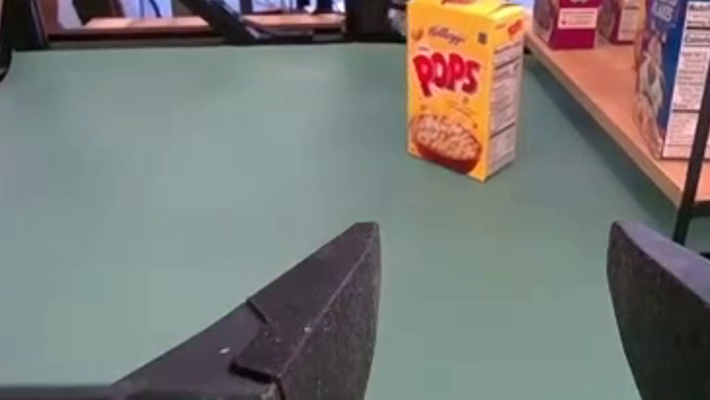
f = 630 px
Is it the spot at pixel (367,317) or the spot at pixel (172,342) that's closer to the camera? the spot at pixel (367,317)
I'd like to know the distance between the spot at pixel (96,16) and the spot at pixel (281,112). 0.437 m
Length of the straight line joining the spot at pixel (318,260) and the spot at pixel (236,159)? 0.433 m
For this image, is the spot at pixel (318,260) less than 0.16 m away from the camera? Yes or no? yes
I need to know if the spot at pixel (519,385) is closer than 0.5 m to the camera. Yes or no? yes
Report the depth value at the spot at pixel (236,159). 0.516 m
